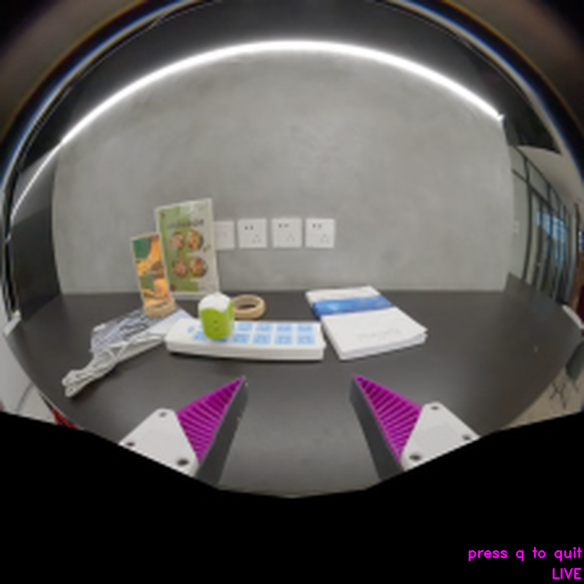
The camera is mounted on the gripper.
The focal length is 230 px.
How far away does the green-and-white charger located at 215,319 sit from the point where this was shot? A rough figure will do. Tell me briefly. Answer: Roughly 38cm.
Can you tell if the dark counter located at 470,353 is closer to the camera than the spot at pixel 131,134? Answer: yep
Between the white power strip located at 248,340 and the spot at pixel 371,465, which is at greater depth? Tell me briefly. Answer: The white power strip located at 248,340 is further.
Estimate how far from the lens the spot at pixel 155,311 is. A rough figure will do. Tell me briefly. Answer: Its depth is about 54cm.
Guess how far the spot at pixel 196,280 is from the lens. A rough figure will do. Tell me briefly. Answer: It's about 67cm away.
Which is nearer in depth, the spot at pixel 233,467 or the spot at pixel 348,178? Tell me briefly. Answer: The spot at pixel 233,467, I think.
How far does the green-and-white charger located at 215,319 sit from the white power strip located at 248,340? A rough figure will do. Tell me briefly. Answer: Close to 8cm.
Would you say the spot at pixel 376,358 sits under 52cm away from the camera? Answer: yep
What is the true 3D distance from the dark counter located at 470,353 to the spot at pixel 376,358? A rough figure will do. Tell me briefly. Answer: Somewhere around 24cm.
